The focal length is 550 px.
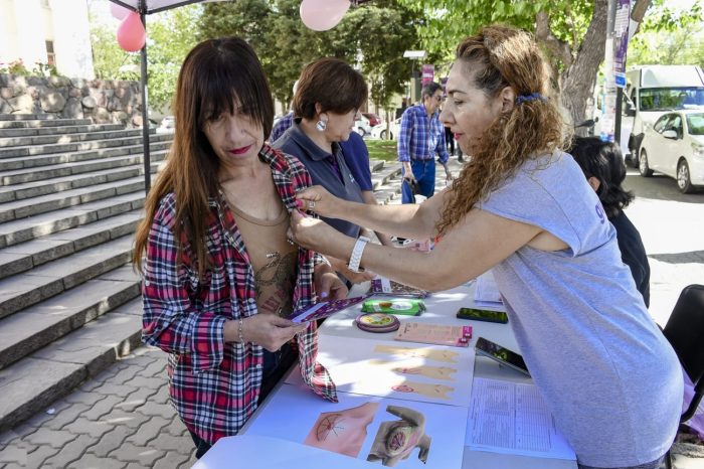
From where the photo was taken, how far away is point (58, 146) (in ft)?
26.6

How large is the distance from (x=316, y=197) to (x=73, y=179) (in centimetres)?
616

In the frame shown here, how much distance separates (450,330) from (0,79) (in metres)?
10.3

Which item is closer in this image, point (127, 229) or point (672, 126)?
point (127, 229)

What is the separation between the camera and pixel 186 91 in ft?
4.44

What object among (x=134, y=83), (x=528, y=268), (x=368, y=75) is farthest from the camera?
(x=368, y=75)

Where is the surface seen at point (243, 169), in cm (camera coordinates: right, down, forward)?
(-31, -19, 159)

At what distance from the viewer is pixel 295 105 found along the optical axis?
112 inches

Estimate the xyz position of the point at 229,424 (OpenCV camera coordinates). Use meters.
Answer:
(-0.33, 0.50, 1.48)

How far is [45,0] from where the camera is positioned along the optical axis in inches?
843

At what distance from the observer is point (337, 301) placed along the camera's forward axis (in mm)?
1434

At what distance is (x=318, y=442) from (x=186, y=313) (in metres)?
0.47

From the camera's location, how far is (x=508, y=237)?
1271 millimetres

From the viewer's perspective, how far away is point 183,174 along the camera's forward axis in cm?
138

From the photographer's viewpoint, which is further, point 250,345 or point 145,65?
point 145,65

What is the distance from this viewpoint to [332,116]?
278 cm

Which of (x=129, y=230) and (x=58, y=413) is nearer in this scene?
(x=58, y=413)

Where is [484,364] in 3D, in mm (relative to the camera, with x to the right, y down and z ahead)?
(439, 432, 1842)

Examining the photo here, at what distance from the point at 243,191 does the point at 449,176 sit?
5.42 metres

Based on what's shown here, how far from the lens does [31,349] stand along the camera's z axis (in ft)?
12.4

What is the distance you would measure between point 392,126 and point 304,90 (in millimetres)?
24499

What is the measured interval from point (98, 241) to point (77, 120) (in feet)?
19.1

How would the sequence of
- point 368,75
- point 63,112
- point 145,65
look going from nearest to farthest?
point 145,65 → point 63,112 → point 368,75
